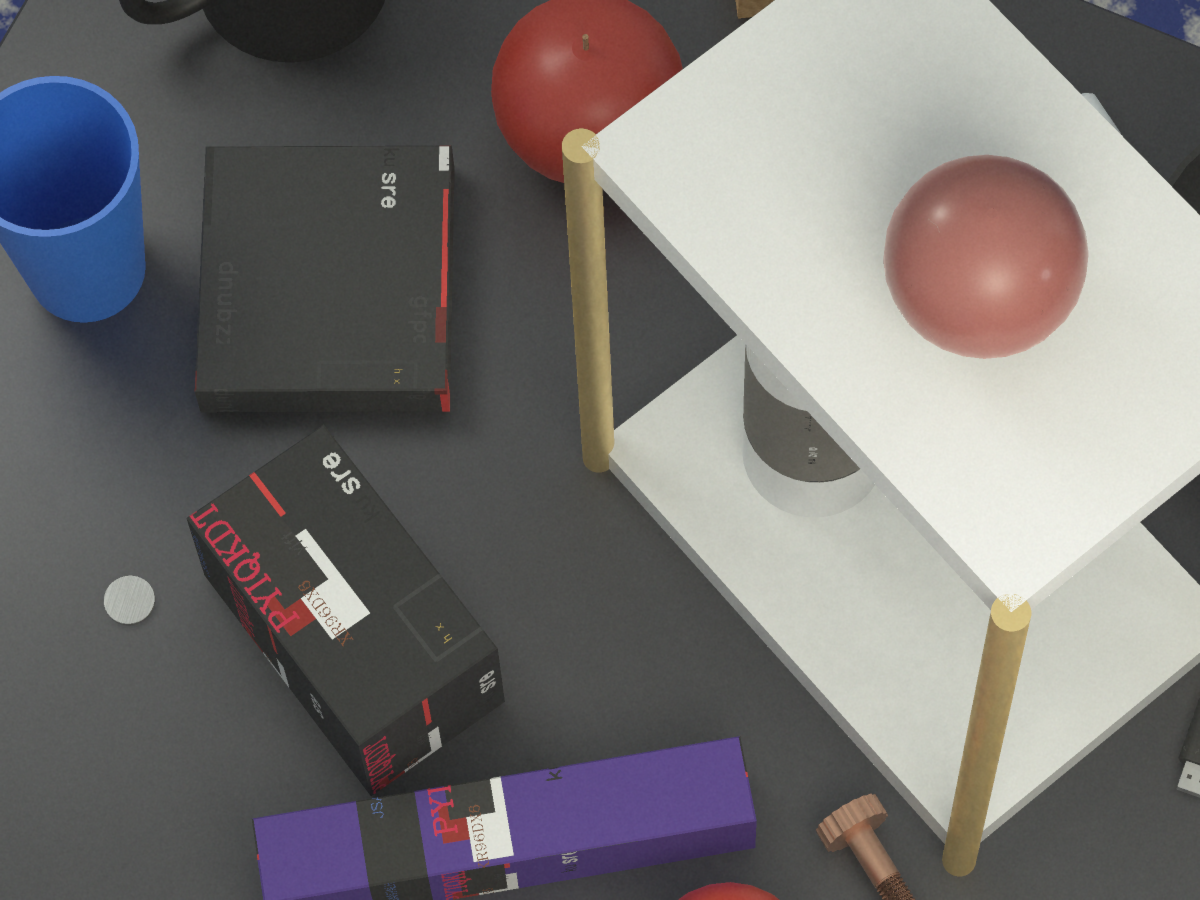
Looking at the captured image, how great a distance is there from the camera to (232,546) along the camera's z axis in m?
1.679

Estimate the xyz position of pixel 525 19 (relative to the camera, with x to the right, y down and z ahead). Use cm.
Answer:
(-3.2, -18.4, 177.4)

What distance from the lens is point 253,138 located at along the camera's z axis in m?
1.825

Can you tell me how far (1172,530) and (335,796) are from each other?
0.369 meters

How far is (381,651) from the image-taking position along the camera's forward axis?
166.1cm

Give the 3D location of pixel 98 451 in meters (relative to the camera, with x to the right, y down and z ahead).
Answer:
(-0.214, 0.001, 1.771)

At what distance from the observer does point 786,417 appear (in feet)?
5.386

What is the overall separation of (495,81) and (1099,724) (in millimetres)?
376

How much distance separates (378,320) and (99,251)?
0.411 feet

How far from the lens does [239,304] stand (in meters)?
1.769

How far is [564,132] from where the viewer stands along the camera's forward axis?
1.753 metres

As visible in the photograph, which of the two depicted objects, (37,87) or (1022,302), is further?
(37,87)

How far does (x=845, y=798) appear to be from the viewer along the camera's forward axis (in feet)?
5.598

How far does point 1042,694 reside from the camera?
1704 mm

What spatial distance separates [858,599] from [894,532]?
0.110 ft
